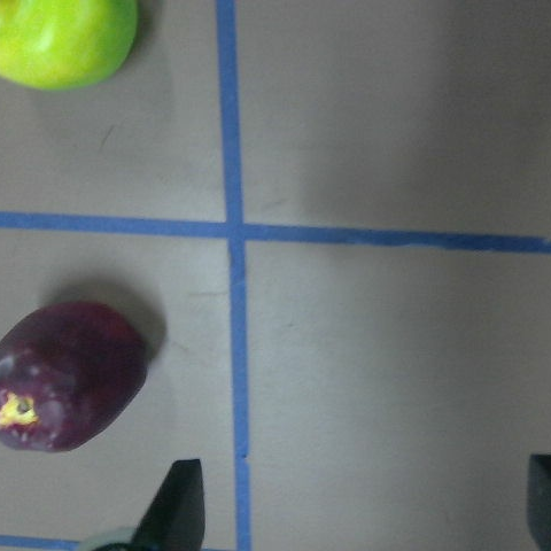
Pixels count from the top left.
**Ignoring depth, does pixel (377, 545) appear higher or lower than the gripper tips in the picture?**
Lower.

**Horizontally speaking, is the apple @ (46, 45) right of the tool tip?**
No.

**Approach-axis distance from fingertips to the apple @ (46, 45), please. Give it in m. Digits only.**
0.087

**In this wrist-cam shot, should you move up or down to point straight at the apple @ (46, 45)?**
up

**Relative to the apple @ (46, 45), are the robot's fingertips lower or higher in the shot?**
Lower.

